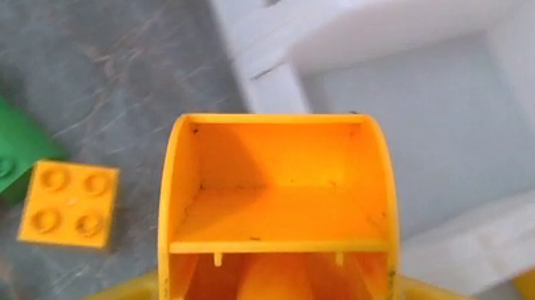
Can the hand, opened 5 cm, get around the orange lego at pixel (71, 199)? yes
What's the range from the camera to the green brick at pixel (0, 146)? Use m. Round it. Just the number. 0.21
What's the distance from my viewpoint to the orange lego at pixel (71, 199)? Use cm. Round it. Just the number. 20
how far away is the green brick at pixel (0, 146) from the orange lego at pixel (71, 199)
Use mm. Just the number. 40
